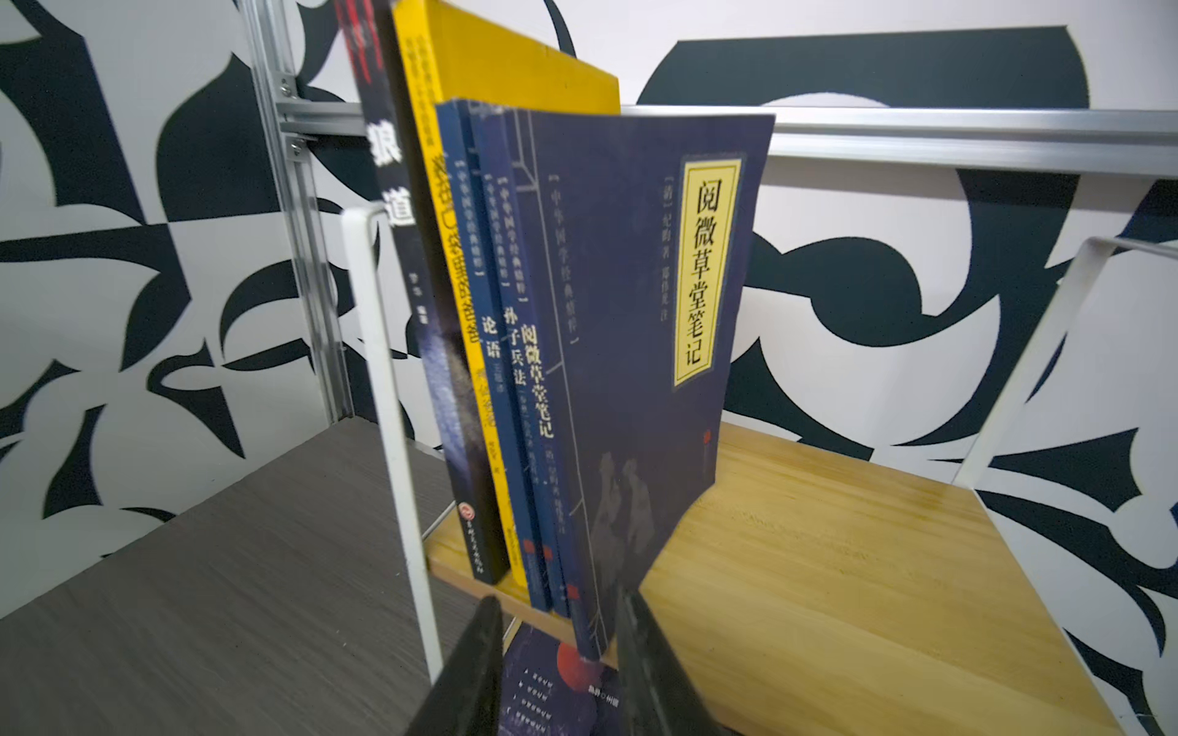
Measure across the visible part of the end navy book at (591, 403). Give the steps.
Real size: about 18.7 cm
Edge pixels: (579, 644), (606, 115)
Apparent size = sqrt((606 - 579)^2 + (644 - 115)^2) = 530 px
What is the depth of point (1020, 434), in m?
0.323
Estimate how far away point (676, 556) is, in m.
0.213
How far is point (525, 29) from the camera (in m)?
0.371
